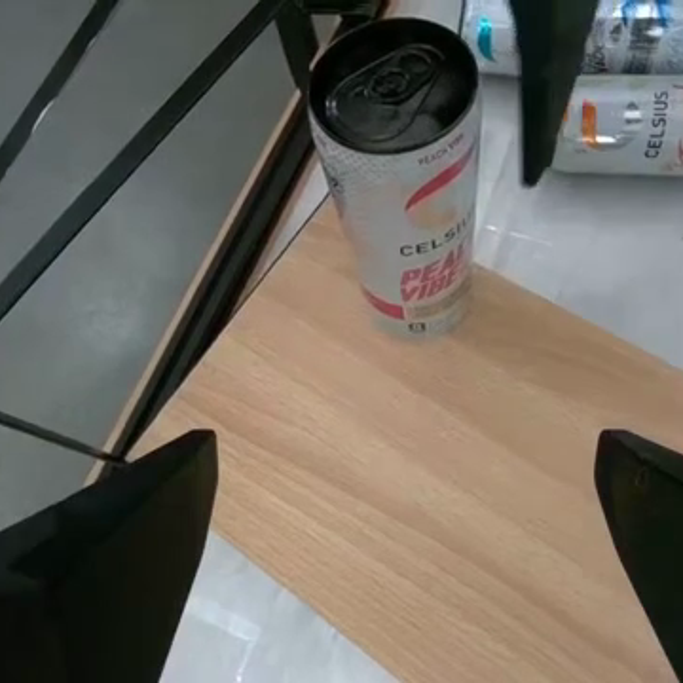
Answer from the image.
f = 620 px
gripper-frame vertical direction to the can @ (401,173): up
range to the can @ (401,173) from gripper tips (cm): 11
